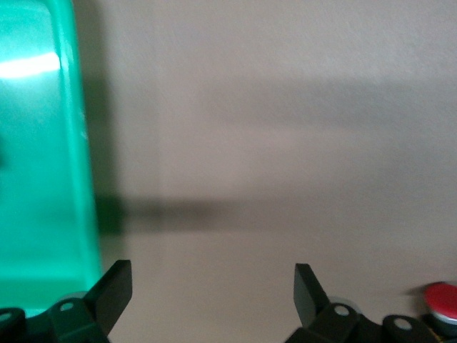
Q: What lateral offset separates the green tray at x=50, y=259 from the gripper's fingertips?
A: Left by 14.3cm
Q: Forward distance along the tool axis, fingertips to the green tray?
A: 6.8cm
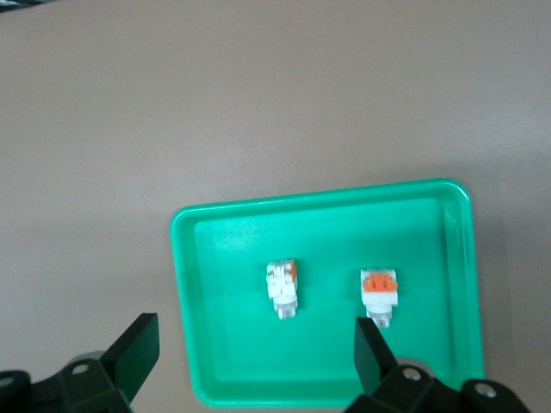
Q: What lateral offset separates the green tray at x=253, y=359 from the gripper's fingertips?
A: Left by 2.1cm
Q: Forward distance along the tool axis, fingertips to the green tray?
A: 24.4cm
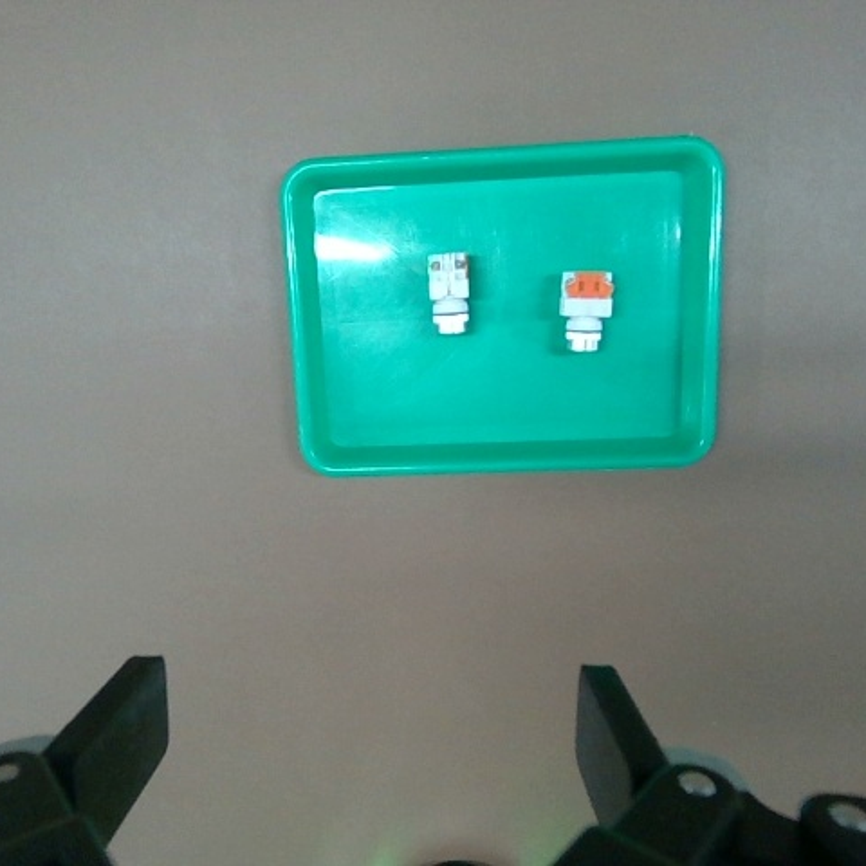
Q: Forward distance along the tool axis, fingertips to the green tray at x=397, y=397?
A: 43.5cm
